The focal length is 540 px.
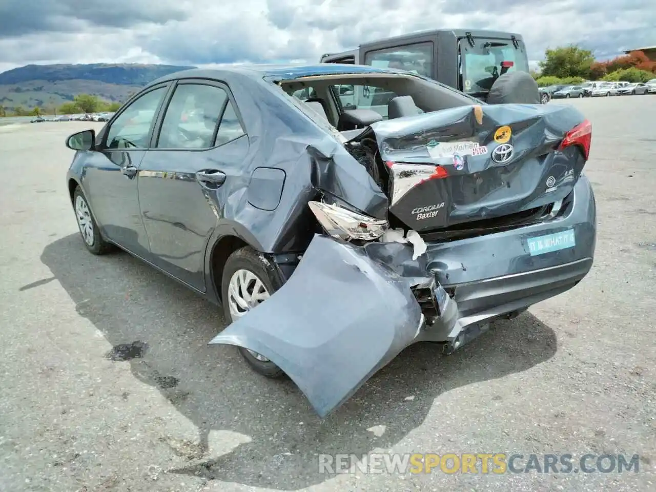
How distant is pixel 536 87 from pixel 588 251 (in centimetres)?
329

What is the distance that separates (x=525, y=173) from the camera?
2.81 metres

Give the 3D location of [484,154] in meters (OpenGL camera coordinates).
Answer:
(0.77, 0.45, -2.62)

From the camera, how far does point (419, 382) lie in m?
2.92

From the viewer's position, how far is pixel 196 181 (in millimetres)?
3215

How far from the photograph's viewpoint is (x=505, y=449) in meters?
2.37

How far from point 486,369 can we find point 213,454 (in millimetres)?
1568

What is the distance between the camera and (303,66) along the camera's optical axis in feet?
11.8

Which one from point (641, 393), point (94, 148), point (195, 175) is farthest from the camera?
point (94, 148)

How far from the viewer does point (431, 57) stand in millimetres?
8172

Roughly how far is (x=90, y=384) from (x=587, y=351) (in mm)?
2888

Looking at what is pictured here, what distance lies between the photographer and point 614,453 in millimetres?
2312

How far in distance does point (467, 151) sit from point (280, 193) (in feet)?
3.06

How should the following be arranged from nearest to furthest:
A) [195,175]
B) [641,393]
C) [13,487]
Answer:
[13,487], [641,393], [195,175]

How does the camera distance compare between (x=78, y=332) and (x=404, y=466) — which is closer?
(x=404, y=466)

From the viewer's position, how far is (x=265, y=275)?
277cm

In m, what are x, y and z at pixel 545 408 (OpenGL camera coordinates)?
(1.07, -0.80, -2.64)

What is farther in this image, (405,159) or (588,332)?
(588,332)

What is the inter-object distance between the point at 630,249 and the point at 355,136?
3.44m

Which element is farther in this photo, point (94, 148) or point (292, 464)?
point (94, 148)

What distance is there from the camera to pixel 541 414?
8.52 ft

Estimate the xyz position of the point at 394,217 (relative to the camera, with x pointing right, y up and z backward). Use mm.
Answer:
(315, 138, -2547)

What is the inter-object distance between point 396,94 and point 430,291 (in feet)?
7.68
